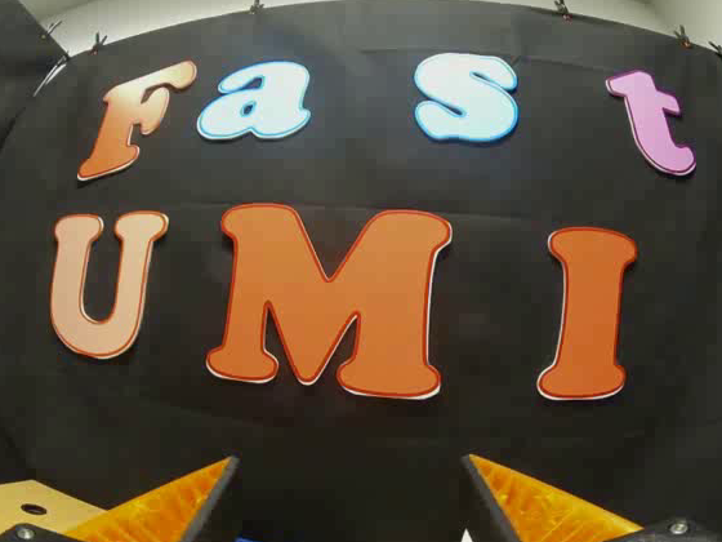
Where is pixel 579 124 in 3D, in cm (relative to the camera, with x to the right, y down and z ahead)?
(36.6, -27.9, 58.5)

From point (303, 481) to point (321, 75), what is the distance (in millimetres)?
742

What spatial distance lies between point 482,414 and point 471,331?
0.423 ft

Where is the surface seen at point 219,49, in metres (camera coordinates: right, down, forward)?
(-0.289, -0.527, 0.715)

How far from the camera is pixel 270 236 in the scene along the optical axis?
566mm

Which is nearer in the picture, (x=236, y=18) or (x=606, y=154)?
(x=606, y=154)

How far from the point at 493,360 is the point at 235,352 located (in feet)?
1.136

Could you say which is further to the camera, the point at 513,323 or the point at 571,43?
the point at 571,43

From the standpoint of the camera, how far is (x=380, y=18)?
691 mm

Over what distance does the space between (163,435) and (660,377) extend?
29.97 inches

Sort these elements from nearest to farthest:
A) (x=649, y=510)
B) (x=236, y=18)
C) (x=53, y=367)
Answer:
(x=649, y=510) → (x=53, y=367) → (x=236, y=18)

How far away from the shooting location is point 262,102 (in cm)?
65.3

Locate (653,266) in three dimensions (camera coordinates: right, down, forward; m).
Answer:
(0.445, -0.012, 0.518)

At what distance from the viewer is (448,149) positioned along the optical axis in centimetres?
58.7

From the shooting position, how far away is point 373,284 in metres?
0.537

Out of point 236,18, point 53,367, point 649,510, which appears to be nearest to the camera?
point 649,510

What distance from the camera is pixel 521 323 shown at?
0.518 m

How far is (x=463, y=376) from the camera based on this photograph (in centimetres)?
51.1

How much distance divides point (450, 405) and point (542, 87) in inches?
23.88

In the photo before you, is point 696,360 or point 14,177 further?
point 14,177

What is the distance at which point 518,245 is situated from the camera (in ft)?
1.774

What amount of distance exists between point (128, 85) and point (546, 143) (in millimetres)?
846

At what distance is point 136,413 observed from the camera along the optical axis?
542 millimetres
